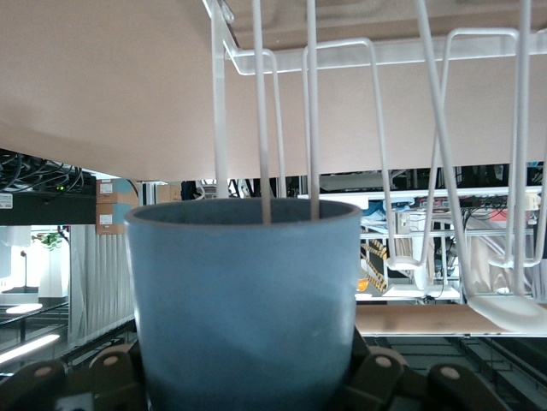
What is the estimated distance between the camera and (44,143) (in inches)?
18.39

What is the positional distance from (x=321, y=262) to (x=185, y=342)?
0.129 ft

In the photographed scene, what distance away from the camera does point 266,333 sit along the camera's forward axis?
8.1 cm

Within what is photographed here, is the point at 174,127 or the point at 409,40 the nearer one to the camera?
the point at 409,40

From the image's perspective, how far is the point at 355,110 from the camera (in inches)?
14.58

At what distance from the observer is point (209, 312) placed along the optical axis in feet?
0.26

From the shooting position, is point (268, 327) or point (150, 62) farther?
point (150, 62)

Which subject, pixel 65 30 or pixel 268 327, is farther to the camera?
pixel 65 30

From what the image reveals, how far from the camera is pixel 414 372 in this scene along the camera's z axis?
0.11m

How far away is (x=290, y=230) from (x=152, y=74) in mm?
245

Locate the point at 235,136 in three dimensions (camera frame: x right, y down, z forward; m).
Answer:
(-0.057, -0.102, 0.465)

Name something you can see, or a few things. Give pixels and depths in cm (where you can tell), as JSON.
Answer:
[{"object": "cup", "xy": [244, 300], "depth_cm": 7.8}, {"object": "white prong", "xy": [313, 104]}]

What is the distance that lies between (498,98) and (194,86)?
0.31m

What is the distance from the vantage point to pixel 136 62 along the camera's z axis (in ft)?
0.81

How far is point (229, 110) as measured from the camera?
1.170 ft

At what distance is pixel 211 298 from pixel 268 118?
33.4cm

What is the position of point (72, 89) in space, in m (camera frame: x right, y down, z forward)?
(-0.180, -0.106, 0.290)

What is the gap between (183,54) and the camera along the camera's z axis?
0.24m
